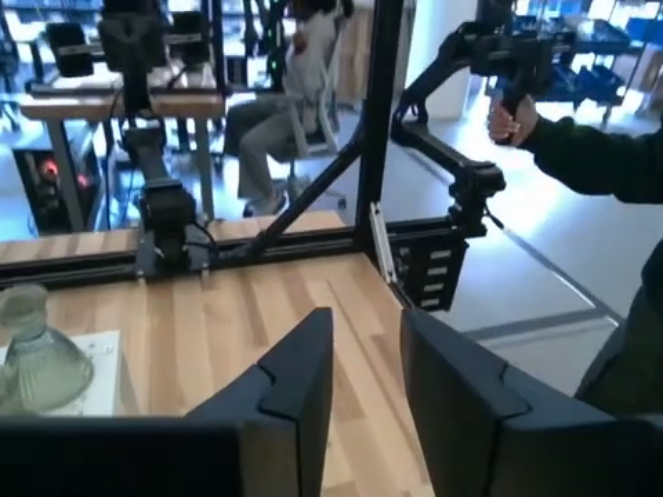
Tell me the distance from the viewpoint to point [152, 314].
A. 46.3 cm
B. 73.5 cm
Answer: B
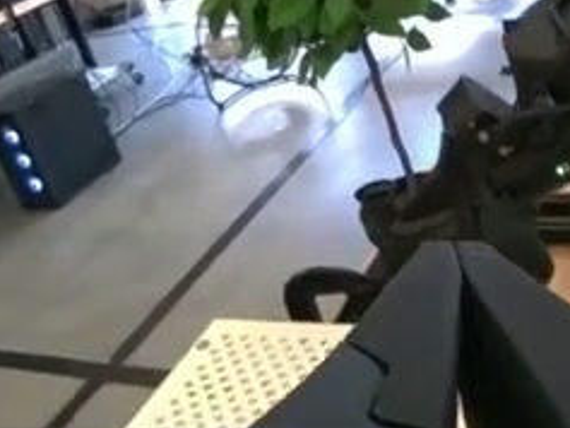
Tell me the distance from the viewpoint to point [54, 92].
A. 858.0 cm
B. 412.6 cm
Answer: B
